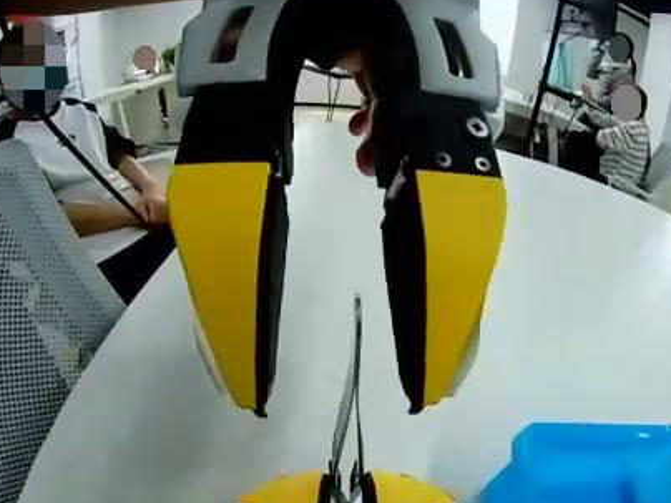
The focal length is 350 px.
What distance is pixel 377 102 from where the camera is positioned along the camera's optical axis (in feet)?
0.28

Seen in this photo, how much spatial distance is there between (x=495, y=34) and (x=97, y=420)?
4379mm

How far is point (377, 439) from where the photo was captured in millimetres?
155

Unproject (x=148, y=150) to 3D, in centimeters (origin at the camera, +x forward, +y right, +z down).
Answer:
(309.6, -185.8, -109.4)

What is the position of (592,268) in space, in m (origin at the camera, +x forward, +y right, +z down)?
(0.305, 0.274, 0.005)

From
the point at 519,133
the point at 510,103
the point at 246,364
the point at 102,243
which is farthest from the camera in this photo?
the point at 519,133

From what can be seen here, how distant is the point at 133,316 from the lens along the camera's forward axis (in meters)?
0.22

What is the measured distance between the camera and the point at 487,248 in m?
0.07

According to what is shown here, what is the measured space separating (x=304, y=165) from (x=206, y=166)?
0.41 meters

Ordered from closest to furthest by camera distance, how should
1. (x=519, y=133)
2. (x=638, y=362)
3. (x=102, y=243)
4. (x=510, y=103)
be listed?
1. (x=638, y=362)
2. (x=102, y=243)
3. (x=510, y=103)
4. (x=519, y=133)

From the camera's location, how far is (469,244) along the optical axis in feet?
0.22

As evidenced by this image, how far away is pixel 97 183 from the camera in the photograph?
0.67 m

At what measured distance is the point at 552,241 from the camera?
33.9 cm

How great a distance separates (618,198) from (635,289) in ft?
1.26

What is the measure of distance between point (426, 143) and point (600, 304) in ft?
0.97

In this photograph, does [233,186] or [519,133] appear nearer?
[233,186]

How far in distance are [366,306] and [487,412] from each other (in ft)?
0.35

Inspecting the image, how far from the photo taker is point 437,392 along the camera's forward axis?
65mm

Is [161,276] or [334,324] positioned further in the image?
[161,276]

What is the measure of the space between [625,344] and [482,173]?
268mm

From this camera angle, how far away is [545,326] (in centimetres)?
22.8

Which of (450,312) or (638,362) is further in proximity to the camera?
(638,362)

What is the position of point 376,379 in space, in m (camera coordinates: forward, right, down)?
(0.187, 0.023, 0.071)
